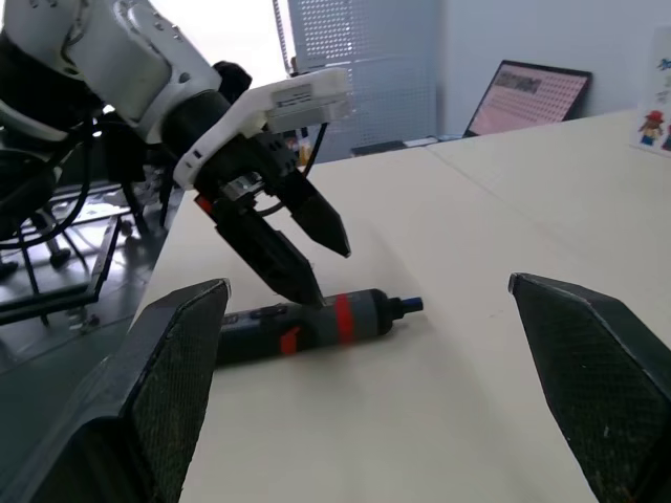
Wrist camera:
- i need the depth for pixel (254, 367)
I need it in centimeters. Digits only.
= 28.3
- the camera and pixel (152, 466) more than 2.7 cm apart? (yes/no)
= Yes
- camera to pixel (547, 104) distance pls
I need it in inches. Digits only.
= 34.5
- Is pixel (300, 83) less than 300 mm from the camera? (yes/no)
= Yes
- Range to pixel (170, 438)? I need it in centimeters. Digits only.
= 6.7
